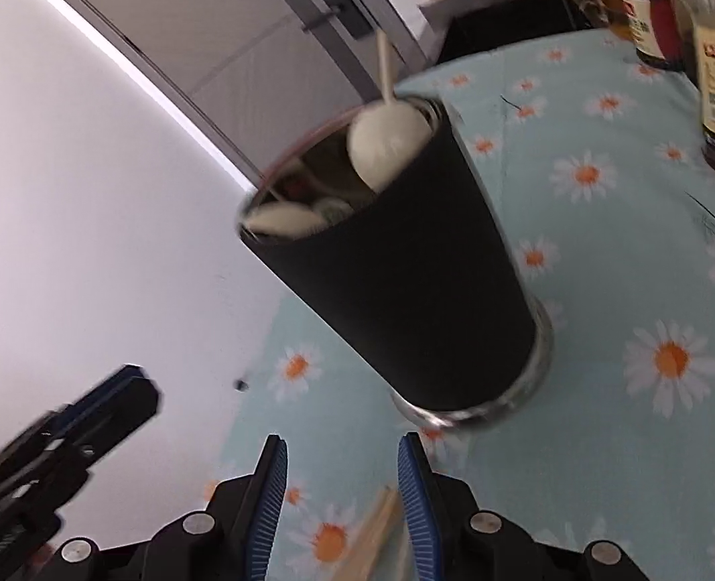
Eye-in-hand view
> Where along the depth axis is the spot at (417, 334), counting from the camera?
Approximately 18.2 centimetres
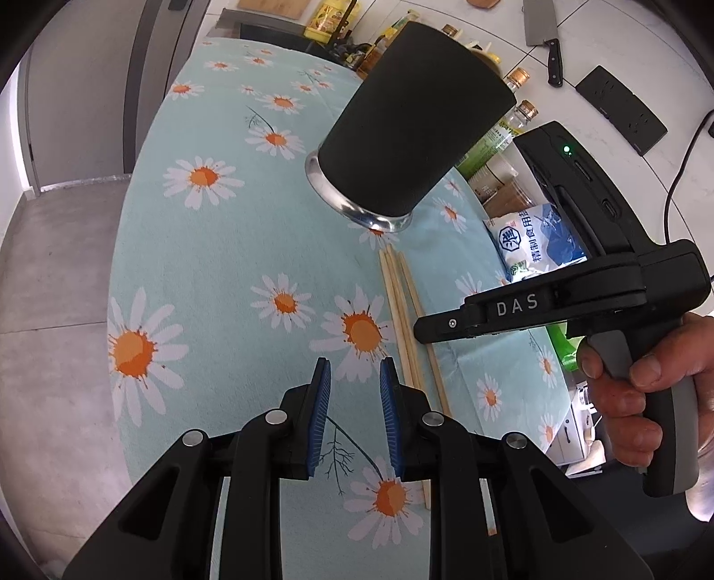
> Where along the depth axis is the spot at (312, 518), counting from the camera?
Approximately 10.4 centimetres
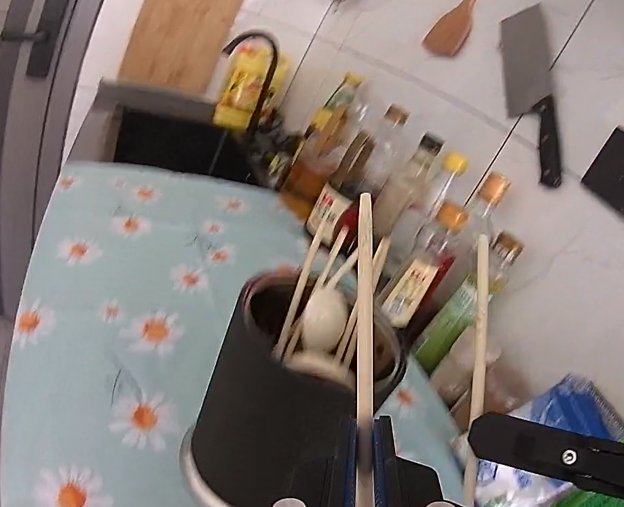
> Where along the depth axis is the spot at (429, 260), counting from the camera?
Approximately 49.6 centimetres
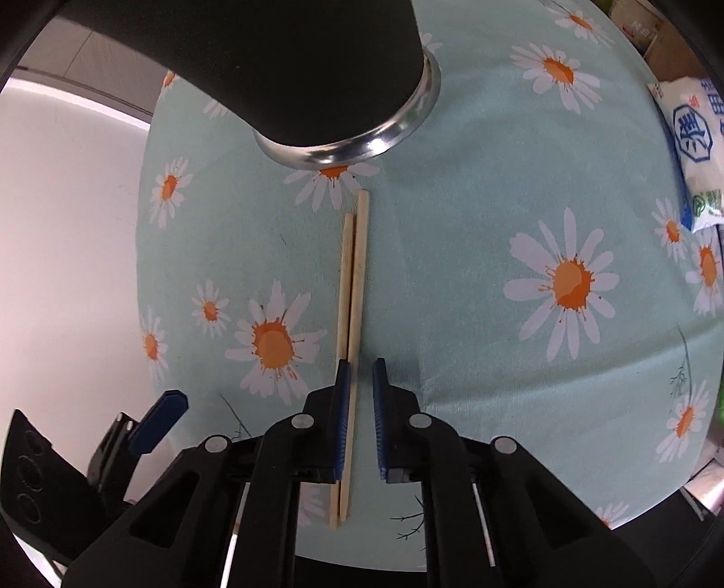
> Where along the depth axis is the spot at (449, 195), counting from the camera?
Approximately 11.7 centimetres
